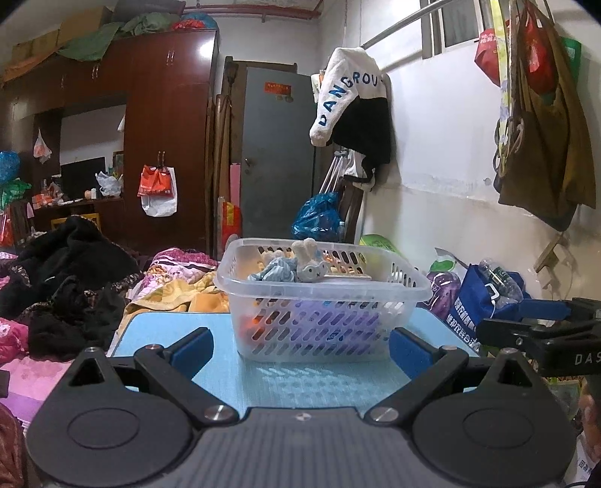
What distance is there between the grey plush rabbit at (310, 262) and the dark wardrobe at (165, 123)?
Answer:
224.1 cm.
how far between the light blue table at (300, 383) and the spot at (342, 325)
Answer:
9.0 cm.
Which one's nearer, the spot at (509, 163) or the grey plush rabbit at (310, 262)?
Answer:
The grey plush rabbit at (310, 262).
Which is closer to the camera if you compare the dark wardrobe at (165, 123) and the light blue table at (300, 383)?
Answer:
The light blue table.
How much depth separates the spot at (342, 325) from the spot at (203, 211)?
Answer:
192.9 cm.
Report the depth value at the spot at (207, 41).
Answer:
172.2 cm.
